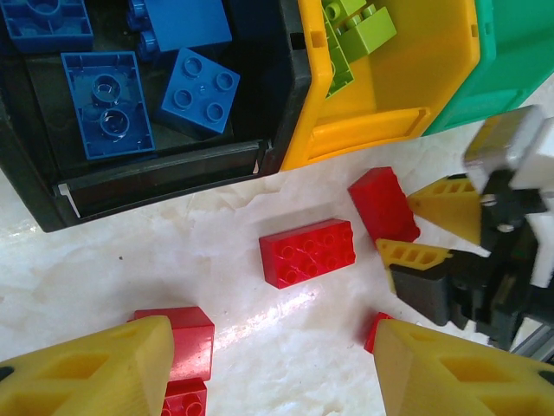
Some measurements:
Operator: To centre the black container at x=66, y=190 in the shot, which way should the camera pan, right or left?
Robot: left
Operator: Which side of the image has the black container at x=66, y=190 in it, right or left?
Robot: left
